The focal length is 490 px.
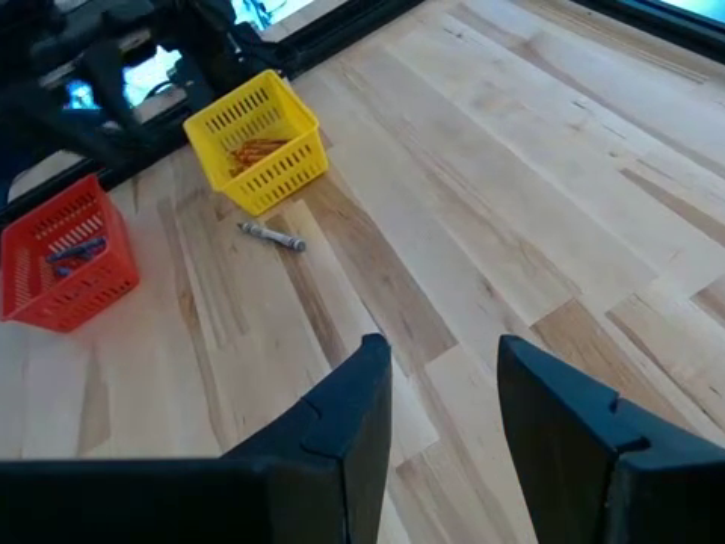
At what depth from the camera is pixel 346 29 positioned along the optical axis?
0.635m

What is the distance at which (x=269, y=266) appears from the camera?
0.453 m

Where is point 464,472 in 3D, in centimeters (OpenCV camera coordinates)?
(6.1, 11.9, 28.5)

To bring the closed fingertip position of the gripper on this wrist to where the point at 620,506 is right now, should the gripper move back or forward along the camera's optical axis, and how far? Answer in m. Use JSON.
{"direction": "back", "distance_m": 0.052}

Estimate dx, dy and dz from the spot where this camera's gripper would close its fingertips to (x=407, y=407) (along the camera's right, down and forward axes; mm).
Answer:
(10, 71, 215)

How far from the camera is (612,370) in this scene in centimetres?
28.4

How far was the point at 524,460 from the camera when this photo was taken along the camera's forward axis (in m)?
0.086

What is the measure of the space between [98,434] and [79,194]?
275 mm

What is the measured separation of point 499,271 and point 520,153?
0.410ft

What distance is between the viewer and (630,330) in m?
0.293

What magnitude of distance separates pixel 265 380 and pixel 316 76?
1.337 ft

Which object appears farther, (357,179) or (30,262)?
(30,262)

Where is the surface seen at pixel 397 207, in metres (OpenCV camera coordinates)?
(0.032, -0.057, 0.433)

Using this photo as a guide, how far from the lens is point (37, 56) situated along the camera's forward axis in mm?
352

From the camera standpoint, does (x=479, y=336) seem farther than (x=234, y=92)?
No

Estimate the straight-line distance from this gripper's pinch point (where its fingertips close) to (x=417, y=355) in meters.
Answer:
0.239

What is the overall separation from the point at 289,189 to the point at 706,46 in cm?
39.9

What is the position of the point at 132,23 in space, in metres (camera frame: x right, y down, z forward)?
(-0.177, -0.193, 0.394)

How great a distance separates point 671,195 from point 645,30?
21.3 centimetres

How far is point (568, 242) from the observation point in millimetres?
347

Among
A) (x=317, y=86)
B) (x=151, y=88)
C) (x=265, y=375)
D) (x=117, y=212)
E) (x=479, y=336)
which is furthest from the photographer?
(x=151, y=88)

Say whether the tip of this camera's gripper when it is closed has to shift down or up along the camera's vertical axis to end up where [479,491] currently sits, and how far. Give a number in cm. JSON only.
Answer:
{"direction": "down", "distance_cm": 10.8}

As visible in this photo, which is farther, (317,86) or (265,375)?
(317,86)

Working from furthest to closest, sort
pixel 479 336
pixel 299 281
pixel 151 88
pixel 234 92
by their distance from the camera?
pixel 151 88 > pixel 234 92 > pixel 299 281 > pixel 479 336

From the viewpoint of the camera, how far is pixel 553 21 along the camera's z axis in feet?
1.666

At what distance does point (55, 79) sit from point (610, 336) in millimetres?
416

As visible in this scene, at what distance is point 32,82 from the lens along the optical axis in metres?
0.348
